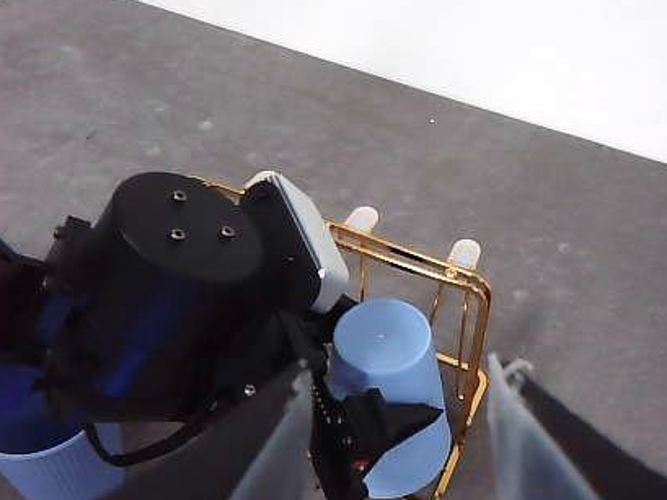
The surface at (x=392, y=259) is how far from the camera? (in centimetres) The camera is 45 centimetres from the surface at (x=392, y=259).
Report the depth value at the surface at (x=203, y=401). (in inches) It's roughly 13 inches from the lens.
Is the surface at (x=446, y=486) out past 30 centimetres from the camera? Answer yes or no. Yes
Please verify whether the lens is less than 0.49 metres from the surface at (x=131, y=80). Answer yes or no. No
